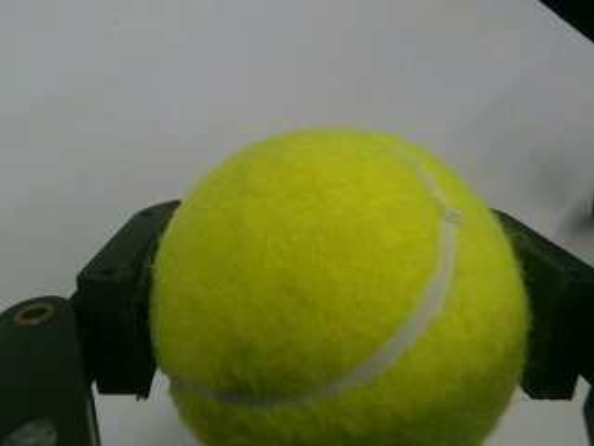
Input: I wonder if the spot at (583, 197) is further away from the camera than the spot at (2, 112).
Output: yes
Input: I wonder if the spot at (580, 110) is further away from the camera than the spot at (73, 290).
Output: yes
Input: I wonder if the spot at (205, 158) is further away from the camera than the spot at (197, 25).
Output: no
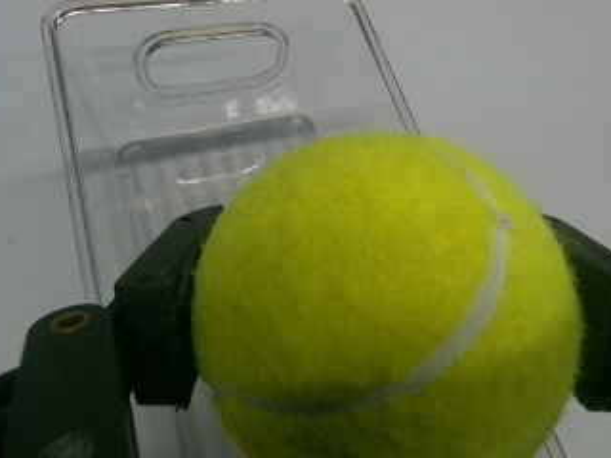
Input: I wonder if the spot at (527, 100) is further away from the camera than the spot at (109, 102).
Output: yes
